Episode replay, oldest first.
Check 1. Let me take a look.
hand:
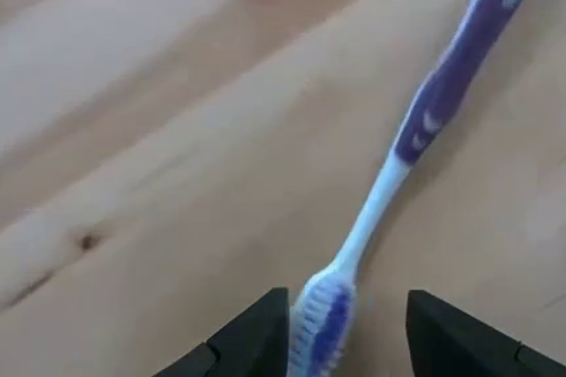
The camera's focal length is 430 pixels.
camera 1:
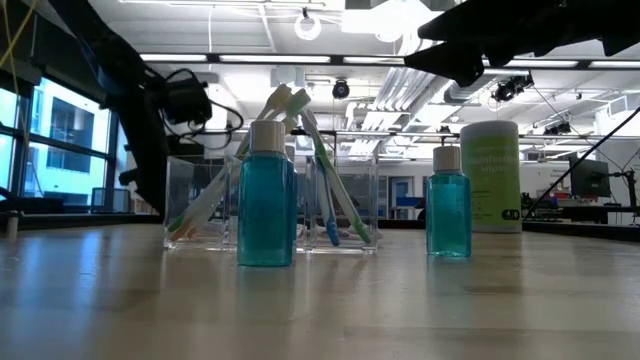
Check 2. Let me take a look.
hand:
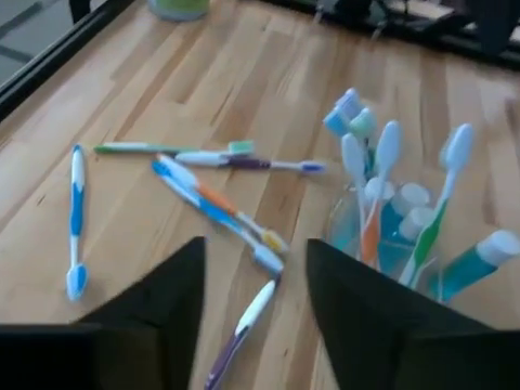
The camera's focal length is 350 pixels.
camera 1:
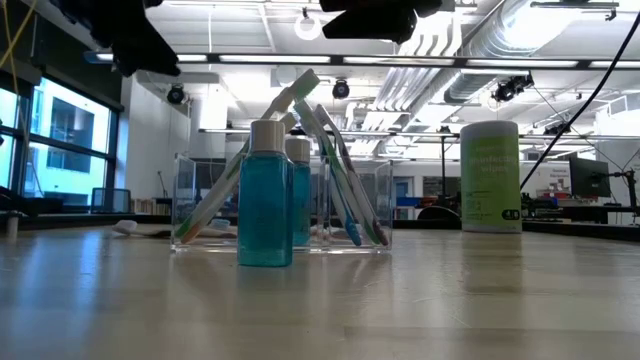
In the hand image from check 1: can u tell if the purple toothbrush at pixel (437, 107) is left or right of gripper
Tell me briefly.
To line up with the purple toothbrush at pixel (437, 107), the gripper must shift right.
